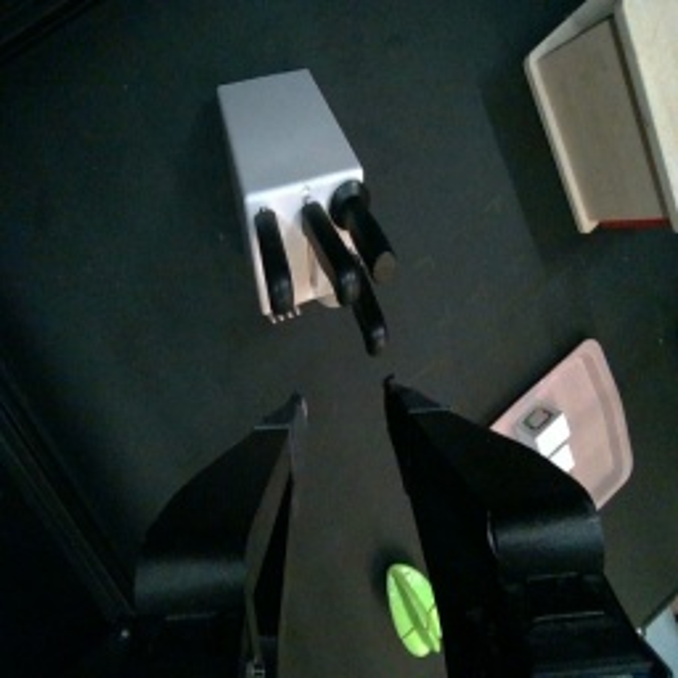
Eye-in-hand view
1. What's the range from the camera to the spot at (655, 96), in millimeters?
290 millimeters.
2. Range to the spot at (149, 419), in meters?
0.352 meters.
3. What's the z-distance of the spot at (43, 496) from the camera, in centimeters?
34.3 centimeters.
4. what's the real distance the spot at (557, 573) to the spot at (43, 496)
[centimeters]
39.9 centimeters.
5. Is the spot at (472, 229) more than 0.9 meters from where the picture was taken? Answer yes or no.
No.
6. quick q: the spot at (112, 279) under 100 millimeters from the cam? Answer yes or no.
No.
